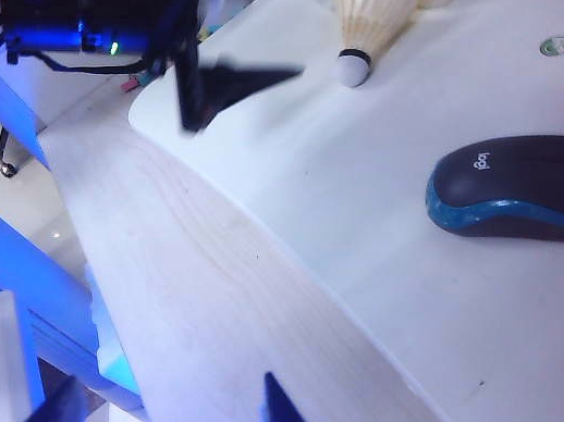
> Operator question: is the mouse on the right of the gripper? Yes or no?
yes
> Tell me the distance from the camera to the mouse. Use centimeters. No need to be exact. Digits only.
25
